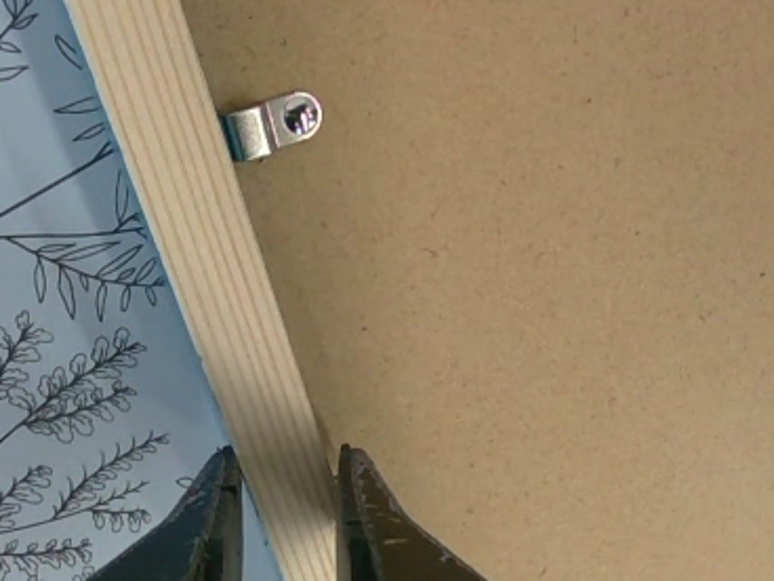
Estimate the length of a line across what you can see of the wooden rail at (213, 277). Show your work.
Actual size ≈ 1.4 cm
Opposite edges: (175, 291), (262, 259)
Apparent size = √((262 - 175)² + (291 - 259)²) = 93 px
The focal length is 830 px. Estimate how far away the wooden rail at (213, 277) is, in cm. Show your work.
Distance = focal length · actual size / apparent size = 830 · 1.4 / 93 = 12.5 cm
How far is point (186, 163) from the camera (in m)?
0.122
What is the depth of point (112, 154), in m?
0.135
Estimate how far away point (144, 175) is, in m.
0.121
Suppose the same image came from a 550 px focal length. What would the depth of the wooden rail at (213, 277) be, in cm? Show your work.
Distance = focal length · actual size / apparent size = 550 · 1.4 / 93 = 8.3 cm
